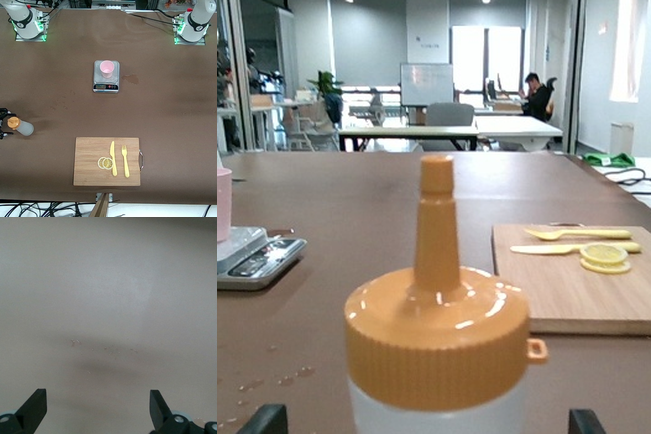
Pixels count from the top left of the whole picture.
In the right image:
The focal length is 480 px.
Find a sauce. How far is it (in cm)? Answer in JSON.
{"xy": [434, 403], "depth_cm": 11.9}
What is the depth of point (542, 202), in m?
0.980
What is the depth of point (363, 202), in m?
0.969
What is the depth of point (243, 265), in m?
0.555
